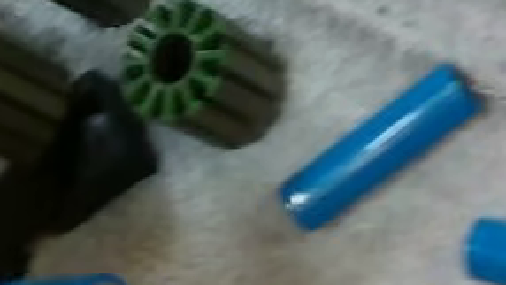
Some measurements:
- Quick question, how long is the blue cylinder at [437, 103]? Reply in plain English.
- About 6.4 centimeters.
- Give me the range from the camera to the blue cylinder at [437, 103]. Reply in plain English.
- I'd estimate 31.1 centimeters.
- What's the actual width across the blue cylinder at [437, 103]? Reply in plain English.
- Approximately 1.8 centimeters.
